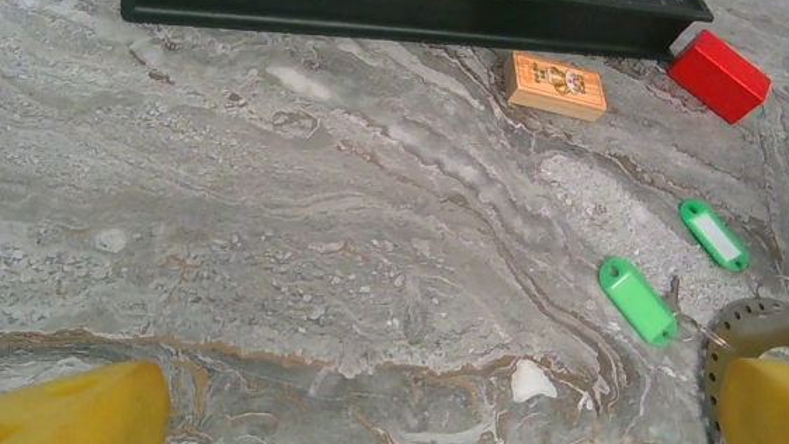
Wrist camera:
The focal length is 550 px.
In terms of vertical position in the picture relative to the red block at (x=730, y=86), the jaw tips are further down.
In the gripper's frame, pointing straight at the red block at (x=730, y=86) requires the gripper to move down.
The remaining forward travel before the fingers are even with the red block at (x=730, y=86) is 29.9 centimetres.
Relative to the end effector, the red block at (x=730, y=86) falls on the right.
